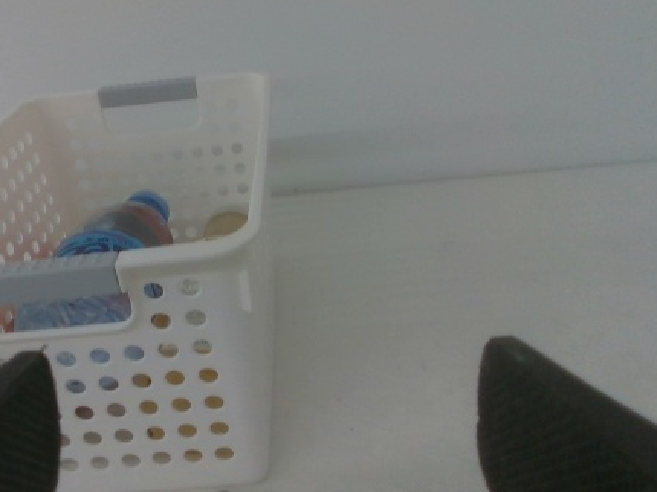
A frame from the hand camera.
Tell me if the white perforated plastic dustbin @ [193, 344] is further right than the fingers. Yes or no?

No.

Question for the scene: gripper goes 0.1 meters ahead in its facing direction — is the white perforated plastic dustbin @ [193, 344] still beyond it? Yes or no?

Yes.

